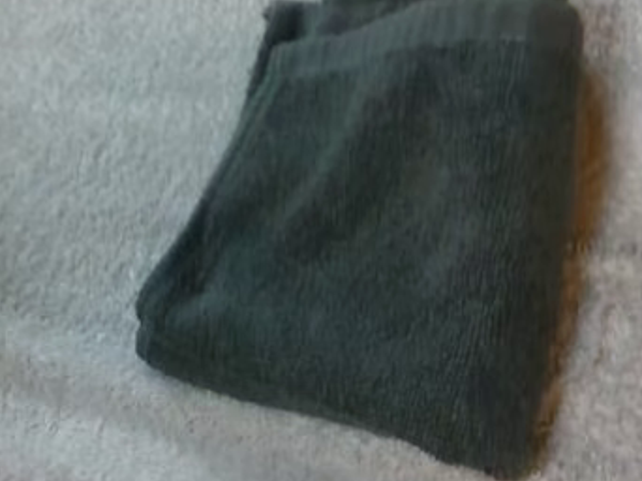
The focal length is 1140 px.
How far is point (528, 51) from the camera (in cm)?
31.9
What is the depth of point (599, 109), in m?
0.344
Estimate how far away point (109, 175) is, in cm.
42.2
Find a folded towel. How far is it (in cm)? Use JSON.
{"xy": [402, 213], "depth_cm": 32.5}
